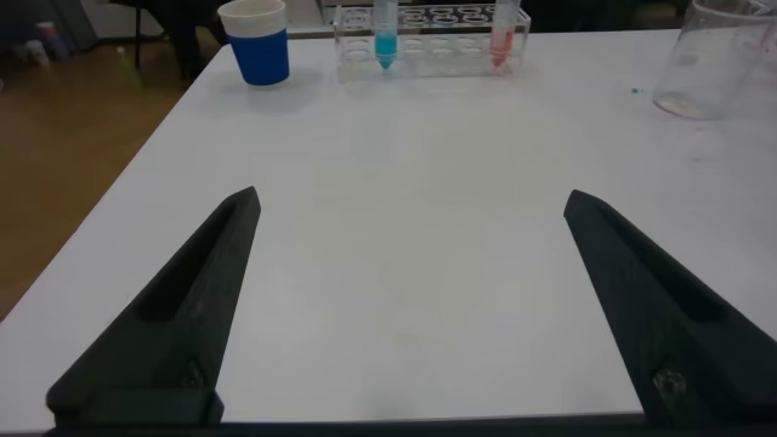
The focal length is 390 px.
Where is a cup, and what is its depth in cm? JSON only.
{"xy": [251, 46], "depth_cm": 45.3}
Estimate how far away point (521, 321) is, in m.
0.25
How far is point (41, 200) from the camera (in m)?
1.49
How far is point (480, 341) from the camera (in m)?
0.24
